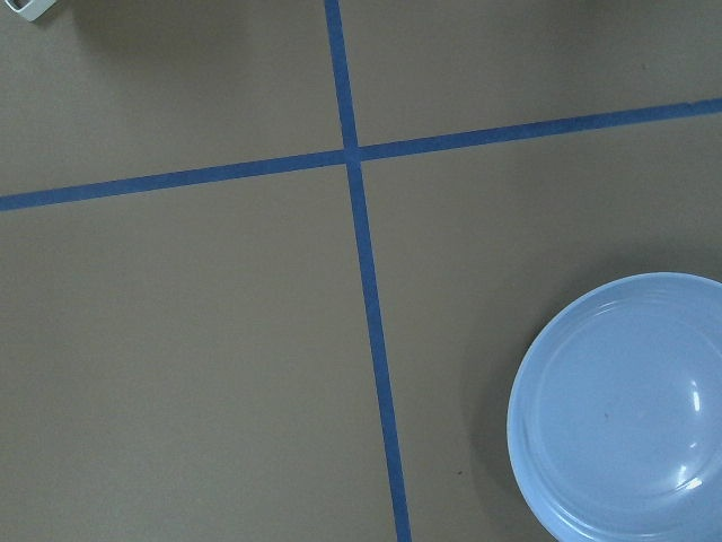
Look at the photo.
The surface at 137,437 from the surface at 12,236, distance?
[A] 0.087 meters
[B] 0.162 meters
[B]
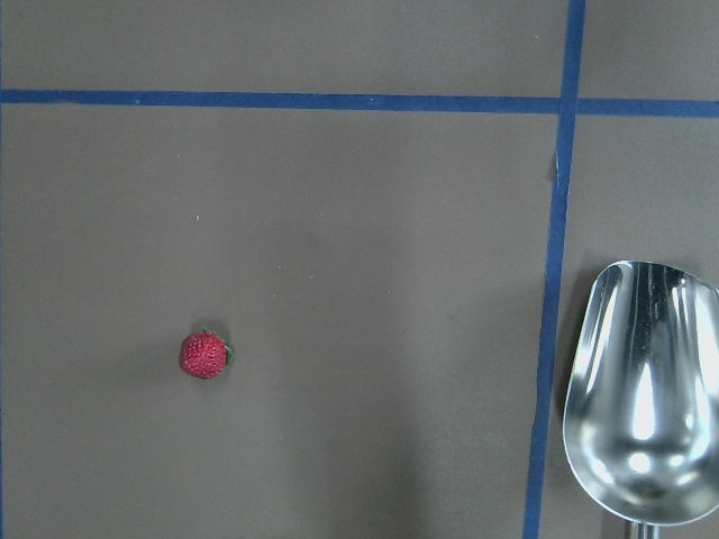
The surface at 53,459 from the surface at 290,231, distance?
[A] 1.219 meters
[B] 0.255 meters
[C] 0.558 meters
[B]
